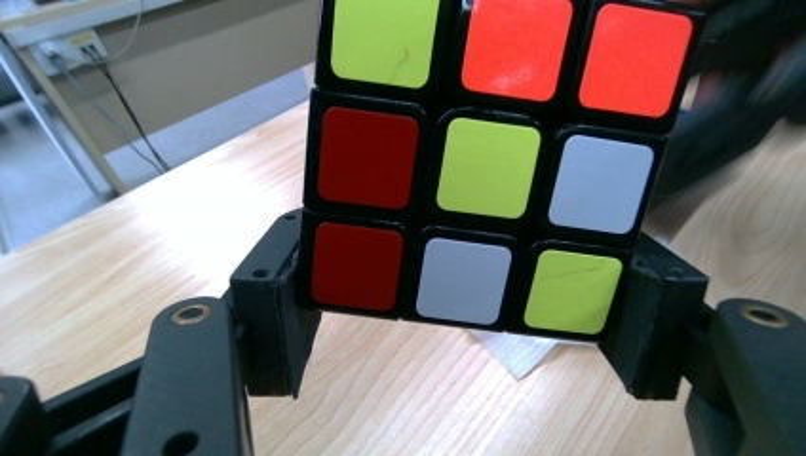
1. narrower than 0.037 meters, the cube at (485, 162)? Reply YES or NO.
YES
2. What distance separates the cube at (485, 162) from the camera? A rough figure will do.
Depth: 0.07 meters.
